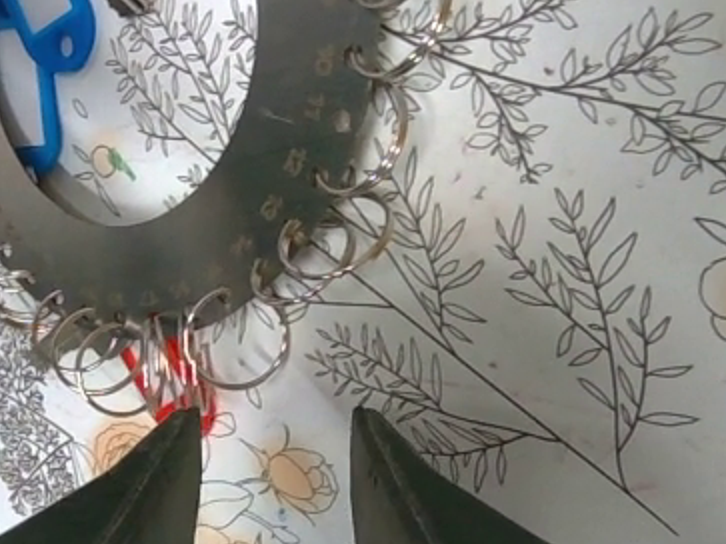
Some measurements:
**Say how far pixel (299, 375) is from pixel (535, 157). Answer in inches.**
~2.7 in.

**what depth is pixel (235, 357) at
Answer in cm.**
~18.1 cm.

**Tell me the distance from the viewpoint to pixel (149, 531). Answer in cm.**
~8.7 cm.

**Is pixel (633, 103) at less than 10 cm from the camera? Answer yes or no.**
No.

